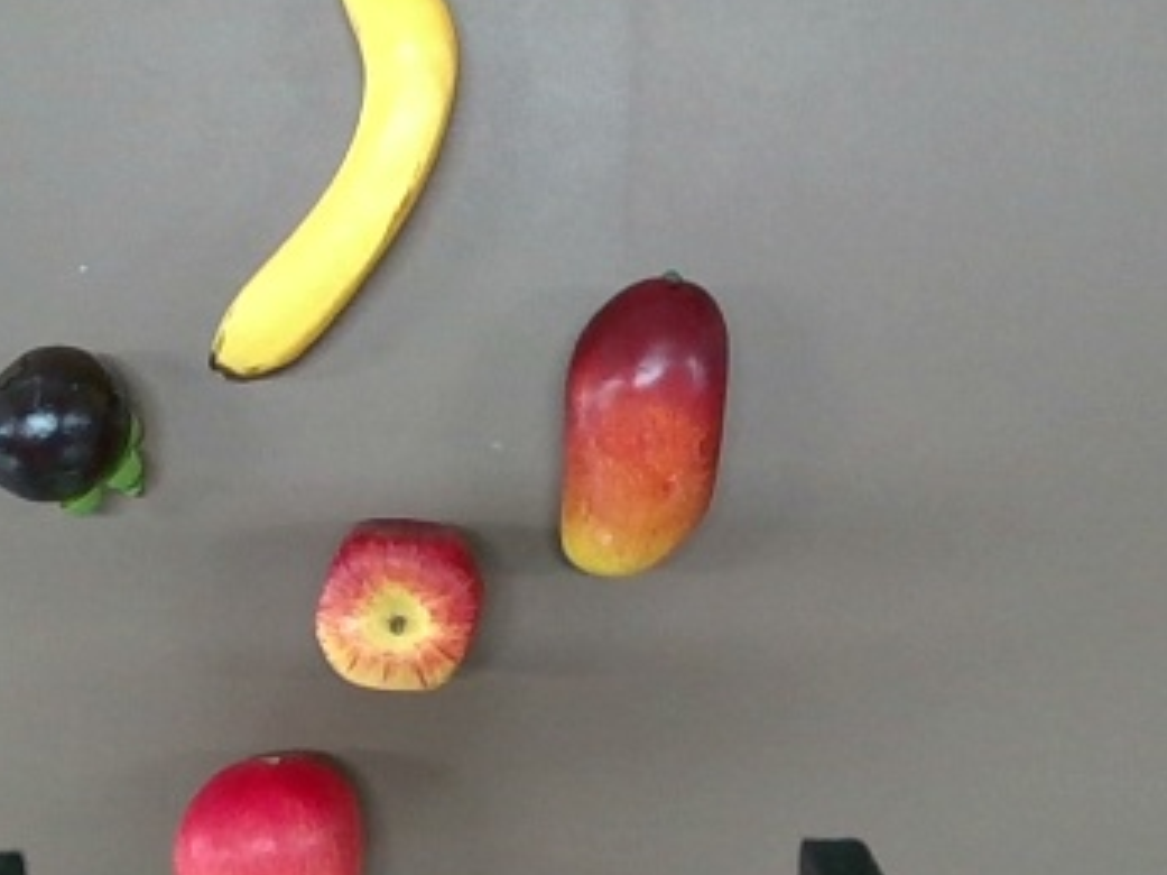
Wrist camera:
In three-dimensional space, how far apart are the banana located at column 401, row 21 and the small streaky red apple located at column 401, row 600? 8.8 in
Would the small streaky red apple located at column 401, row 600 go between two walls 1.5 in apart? nope
